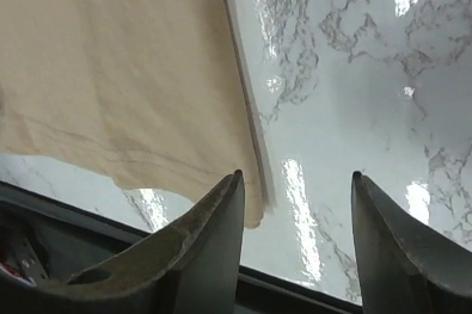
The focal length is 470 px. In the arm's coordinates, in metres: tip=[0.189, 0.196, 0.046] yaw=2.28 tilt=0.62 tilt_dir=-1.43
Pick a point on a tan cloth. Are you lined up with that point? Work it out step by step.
Tan cloth: pixel (98, 49)
Going straight down, the gripper lands at: (346, 131)
Error right in the image ≈ -0.135 m
Error up in the image ≈ 0.005 m
Image right, in the arm's axes = (cos(yaw), sin(yaw)) = (cos(2.28), sin(2.28)) = (-0.651, 0.759)
Image up, in the arm's axes = (-sin(yaw), cos(yaw)) = (-0.759, -0.651)
Move = error right × image right + error up × image up = -0.135 × (-0.651, 0.759) + 0.005 × (-0.759, -0.651) = (0.084, -0.106) m
New position = tip + move = (0.189, 0.196) + (0.084, -0.106) = (0.273, 0.090) m
Length of the move = √(0.084² + (-0.106)²) = 0.135 m
Lined up (within 0.02 m)? 0.135 ≥ 0.02, so no
